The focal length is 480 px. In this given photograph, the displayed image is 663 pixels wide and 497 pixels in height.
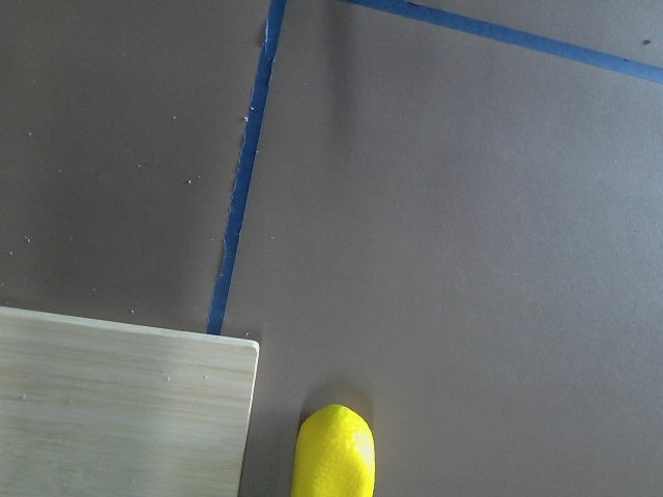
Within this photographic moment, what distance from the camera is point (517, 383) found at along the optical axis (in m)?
0.36

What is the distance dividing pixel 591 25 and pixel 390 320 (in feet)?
0.85

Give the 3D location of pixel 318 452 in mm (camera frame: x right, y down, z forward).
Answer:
(-9, 131, 304)

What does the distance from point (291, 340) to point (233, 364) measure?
0.141 ft

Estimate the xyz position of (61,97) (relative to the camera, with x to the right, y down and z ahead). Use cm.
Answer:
(-17.9, -9.8, 31.5)

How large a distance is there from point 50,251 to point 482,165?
303 mm

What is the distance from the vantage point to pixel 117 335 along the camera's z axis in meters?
0.32

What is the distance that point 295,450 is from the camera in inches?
12.91

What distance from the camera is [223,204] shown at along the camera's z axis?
0.33m

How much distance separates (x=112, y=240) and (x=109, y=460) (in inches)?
5.81

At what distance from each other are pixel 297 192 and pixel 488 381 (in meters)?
0.20

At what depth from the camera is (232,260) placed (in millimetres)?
332

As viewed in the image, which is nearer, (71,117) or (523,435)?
(71,117)

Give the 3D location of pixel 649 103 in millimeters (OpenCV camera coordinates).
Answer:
(234, -107, 353)

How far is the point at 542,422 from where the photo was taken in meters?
0.36

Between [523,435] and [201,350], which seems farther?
[523,435]

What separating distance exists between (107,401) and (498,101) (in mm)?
340

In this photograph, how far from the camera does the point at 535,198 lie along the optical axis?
13.75 inches

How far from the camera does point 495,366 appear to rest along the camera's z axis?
1.163ft

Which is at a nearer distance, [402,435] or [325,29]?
[325,29]

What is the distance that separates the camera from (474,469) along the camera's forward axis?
358 mm
